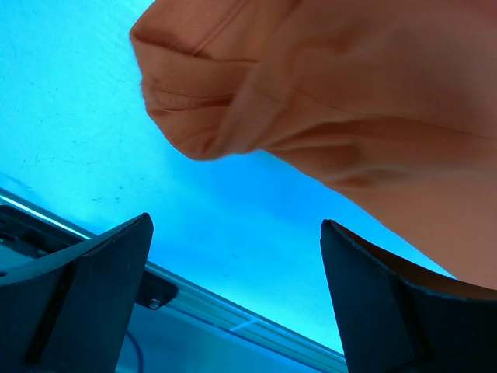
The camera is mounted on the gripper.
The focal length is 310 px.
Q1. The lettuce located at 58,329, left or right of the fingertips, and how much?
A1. no lettuce in view

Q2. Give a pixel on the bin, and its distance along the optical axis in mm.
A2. not found

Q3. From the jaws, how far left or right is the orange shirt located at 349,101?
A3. 56 mm right

